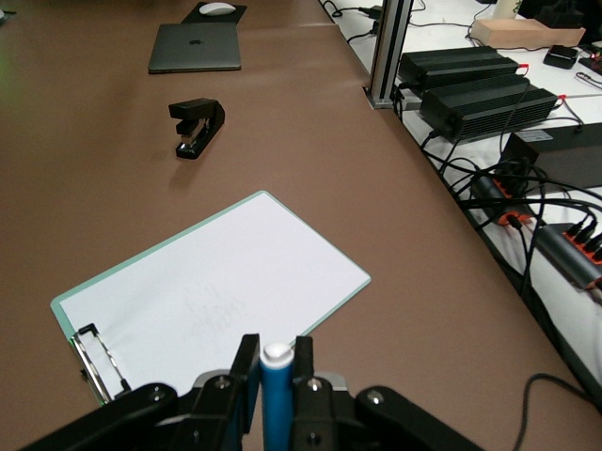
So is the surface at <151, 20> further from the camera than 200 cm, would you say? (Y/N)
N

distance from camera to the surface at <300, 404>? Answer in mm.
About 108 mm.

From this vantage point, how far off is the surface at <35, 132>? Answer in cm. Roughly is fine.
Somewhere near 65 cm.

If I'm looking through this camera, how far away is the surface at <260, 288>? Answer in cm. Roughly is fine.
Somewhere near 43 cm.

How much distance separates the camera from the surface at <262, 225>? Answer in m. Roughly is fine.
I'd estimate 0.51 m.

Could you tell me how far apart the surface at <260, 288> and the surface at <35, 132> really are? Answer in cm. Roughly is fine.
I get 54 cm.

